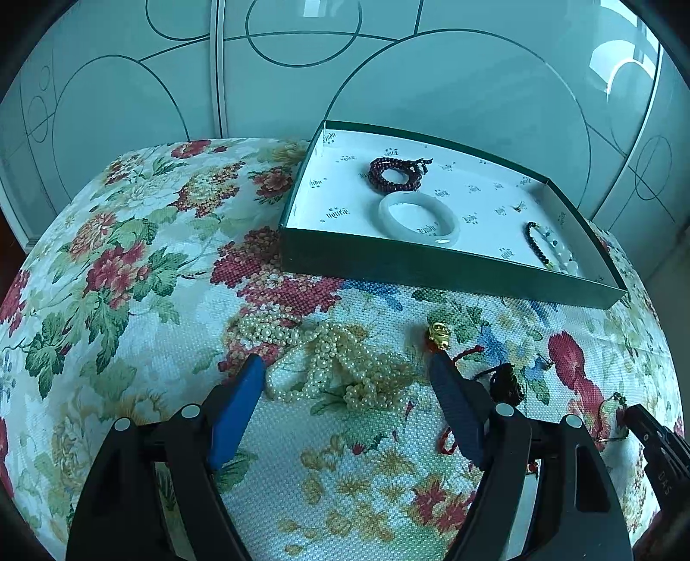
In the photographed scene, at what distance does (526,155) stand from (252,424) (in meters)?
0.477

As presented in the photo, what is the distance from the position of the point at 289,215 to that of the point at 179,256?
0.088 meters

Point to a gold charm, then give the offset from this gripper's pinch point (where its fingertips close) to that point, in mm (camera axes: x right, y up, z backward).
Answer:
(440, 335), offset (50, 10, -6)

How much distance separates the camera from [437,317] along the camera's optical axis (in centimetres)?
15.5

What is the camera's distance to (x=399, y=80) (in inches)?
10.32

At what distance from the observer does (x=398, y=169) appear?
10.51 inches

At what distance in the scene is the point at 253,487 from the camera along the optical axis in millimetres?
86

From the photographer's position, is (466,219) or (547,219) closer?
(466,219)

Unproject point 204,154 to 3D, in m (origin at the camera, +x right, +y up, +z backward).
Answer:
(-0.179, 0.167, -0.264)

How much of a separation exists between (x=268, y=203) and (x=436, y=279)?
0.474ft

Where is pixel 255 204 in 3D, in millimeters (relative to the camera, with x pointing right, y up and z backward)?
(-77, 69, -202)

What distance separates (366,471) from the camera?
98 millimetres

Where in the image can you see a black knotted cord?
(504, 382)

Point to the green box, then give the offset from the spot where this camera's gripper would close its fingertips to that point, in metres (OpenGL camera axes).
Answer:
[431,268], offset (0.050, 0.047, -0.021)

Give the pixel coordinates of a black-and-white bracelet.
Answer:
[547, 250]

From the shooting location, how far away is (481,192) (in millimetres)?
269

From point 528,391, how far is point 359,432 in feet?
0.355

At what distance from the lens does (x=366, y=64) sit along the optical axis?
250mm

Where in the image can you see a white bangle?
(416, 212)

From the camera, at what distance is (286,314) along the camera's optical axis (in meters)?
0.144

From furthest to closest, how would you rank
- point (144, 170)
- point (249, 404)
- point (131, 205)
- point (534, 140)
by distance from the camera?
1. point (534, 140)
2. point (144, 170)
3. point (131, 205)
4. point (249, 404)

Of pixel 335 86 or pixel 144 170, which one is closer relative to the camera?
pixel 144 170
